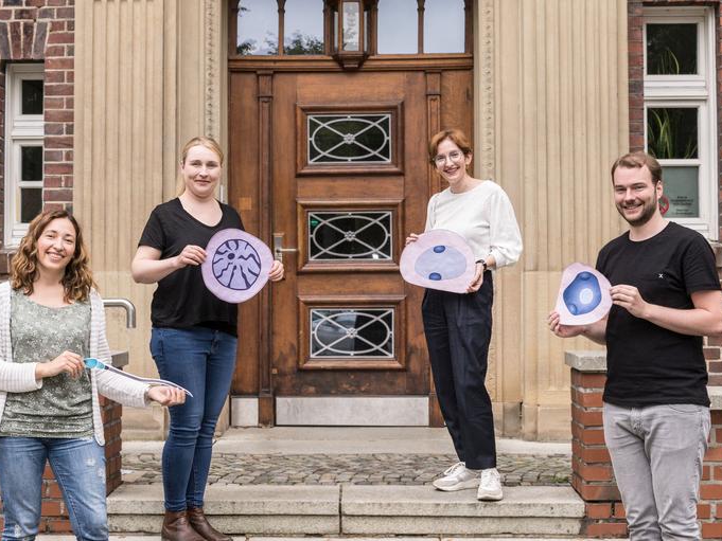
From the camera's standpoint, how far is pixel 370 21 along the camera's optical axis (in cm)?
653

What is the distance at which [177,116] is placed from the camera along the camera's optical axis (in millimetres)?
6128

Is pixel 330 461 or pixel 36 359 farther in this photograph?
pixel 330 461

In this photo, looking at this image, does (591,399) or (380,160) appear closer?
(591,399)

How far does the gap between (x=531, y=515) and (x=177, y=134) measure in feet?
11.6

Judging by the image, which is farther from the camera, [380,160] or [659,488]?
[380,160]

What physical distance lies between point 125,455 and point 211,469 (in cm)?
72

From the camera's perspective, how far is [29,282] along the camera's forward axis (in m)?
3.15

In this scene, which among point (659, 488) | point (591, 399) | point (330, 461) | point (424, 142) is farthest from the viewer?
point (424, 142)

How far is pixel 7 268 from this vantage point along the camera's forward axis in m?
6.16

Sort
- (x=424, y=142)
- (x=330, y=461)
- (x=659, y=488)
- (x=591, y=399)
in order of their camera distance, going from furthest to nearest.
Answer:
1. (x=424, y=142)
2. (x=330, y=461)
3. (x=591, y=399)
4. (x=659, y=488)

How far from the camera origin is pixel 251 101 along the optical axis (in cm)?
656

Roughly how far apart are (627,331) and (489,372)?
323 centimetres

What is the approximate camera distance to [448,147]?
430 cm

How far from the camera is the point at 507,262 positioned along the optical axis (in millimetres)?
4270

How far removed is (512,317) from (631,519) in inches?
123

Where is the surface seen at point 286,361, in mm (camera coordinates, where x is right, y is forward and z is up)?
(-553, 6527, -679)

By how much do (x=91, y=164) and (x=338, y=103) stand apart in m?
1.84

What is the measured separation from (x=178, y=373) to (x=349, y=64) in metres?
3.35

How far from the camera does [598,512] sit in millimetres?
4309

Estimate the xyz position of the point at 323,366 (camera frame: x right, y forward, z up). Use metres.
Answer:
(-0.27, 6.48, -0.71)

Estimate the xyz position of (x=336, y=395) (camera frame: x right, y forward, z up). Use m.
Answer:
(-0.18, 6.49, -0.93)

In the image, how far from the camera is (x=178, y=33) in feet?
20.2
